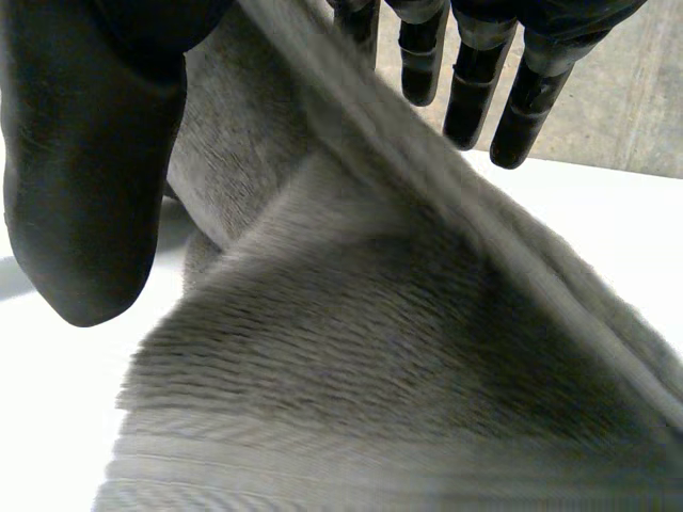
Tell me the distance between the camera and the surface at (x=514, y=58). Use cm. 58.0
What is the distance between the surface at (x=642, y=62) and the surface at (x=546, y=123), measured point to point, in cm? 12.2
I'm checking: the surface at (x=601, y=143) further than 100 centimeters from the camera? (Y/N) N.
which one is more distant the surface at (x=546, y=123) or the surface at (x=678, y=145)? surface at (x=546, y=123)
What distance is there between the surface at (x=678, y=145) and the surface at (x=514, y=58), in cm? 23.0
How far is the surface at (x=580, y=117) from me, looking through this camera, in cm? 54.8
